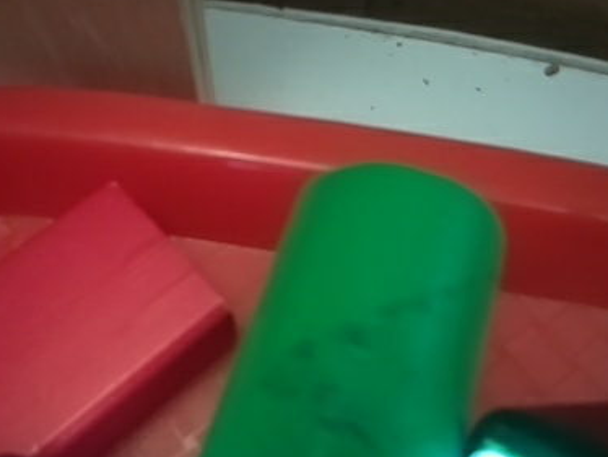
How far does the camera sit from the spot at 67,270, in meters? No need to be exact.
Its depth is about 0.07 meters.
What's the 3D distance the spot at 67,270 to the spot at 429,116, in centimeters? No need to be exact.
7 centimeters
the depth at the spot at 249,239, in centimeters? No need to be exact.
Roughly 9 centimeters from the viewpoint.
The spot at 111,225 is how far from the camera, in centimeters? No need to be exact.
It's 8 centimeters away.
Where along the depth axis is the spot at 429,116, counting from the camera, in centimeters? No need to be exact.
Somewhere near 11 centimeters.
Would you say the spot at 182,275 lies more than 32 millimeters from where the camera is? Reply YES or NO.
YES
